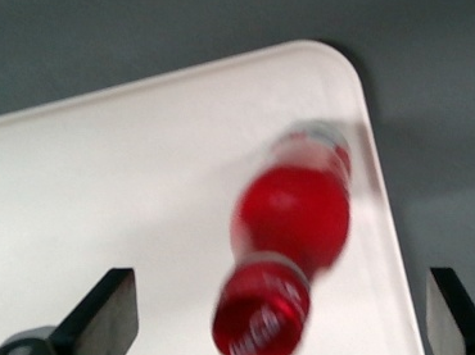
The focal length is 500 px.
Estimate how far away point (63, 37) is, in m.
0.309
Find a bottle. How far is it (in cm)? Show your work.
Position in the image: (292, 213)
Edge pixels: (231, 221), (329, 266)
Apparent size = √((329 − 231)² + (266 − 221)²) = 108 px
True size ≈ 4.6 cm
Depth = focal length × true size ÷ apparent size = 500 × 4.6 ÷ 108 = 21.3 cm
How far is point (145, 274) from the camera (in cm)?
33.1
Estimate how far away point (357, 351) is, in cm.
33.4
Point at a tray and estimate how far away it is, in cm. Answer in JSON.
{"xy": [17, 206], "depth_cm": 32.7}
